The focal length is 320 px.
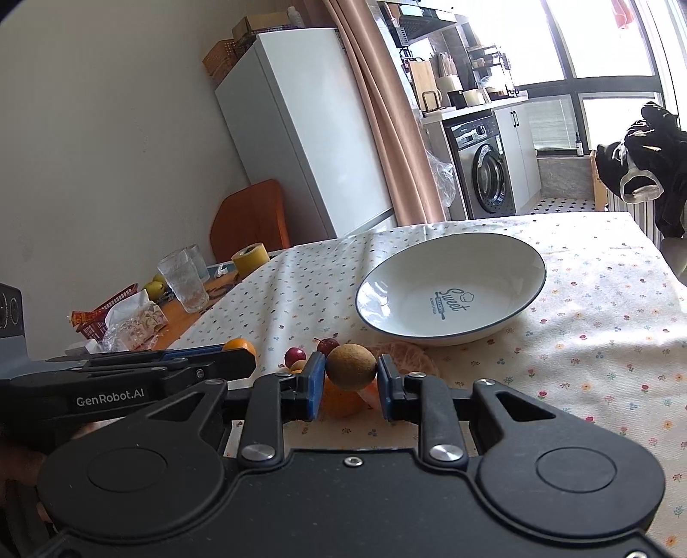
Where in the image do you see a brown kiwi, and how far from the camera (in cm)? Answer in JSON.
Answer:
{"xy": [351, 366], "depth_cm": 12.7}

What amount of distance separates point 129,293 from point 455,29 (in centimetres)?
304.4

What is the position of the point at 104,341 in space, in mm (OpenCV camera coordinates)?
(-468, 110, 462)

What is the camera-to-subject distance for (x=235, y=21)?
120.8 cm

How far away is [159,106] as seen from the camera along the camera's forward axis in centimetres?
111.1

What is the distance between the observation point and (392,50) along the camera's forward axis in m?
1.159

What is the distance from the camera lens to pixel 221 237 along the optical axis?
1.374 m

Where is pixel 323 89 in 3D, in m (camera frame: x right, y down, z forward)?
(-0.111, -0.738, 1.057)

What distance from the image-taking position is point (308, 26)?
3.549ft

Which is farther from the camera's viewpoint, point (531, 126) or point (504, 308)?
point (531, 126)

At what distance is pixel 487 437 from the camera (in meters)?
0.068

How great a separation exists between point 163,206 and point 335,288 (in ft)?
3.816

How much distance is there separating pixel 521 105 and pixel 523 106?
1.73 inches

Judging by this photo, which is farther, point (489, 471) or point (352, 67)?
point (352, 67)

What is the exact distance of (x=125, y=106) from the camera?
1.003m

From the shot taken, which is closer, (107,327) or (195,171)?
(107,327)

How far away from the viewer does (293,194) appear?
1230mm

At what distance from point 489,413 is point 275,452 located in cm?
5.1
